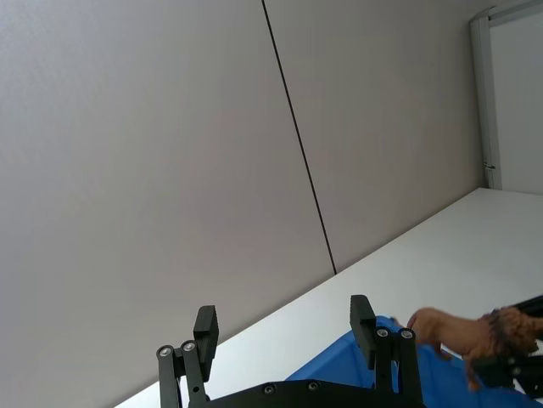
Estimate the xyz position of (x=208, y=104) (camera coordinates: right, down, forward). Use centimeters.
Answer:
(-8.9, -13.0, 46.2)

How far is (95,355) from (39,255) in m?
0.154

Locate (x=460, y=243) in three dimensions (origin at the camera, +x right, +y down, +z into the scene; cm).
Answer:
(32.6, 7.7, 57.9)

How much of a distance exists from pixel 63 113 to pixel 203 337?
35.1 cm

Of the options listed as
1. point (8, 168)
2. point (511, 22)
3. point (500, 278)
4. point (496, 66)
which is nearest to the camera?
point (8, 168)

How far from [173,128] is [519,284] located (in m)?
0.516

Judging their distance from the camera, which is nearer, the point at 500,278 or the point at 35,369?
the point at 35,369

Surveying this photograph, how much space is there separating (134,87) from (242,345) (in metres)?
0.388

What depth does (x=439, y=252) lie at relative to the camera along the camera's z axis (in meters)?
0.575

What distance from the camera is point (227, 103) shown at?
1.554ft

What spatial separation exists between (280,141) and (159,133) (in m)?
0.181

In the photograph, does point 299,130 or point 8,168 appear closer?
point 8,168

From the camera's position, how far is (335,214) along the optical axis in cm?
59.0

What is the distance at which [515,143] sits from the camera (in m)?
0.651

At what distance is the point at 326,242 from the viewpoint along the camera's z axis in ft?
1.934

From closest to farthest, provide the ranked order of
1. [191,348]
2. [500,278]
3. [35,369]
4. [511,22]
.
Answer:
[191,348] → [35,369] → [500,278] → [511,22]

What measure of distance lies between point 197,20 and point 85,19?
132 mm

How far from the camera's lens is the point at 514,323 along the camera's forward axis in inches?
8.63

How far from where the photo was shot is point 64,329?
1.383 ft

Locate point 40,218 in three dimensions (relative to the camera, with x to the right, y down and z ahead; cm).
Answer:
(-27.5, 2.3, 39.2)

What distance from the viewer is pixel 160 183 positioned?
448 mm

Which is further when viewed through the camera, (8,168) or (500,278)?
(500,278)

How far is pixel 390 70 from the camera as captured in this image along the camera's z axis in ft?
1.952
